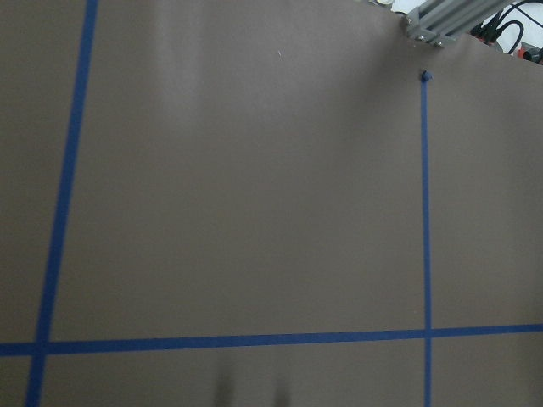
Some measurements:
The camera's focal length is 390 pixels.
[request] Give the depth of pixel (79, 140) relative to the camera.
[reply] The camera is 350 mm from pixel (79, 140).
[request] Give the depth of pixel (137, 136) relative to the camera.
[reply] The camera is 370 mm from pixel (137, 136).
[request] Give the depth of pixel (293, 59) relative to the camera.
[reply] The camera is 448 mm from pixel (293, 59).
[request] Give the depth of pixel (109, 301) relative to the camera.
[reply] The camera is 343 mm from pixel (109, 301).
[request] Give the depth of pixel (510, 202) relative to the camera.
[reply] The camera is 557 mm from pixel (510, 202).
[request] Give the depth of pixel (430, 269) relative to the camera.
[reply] The camera is 487 mm from pixel (430, 269).
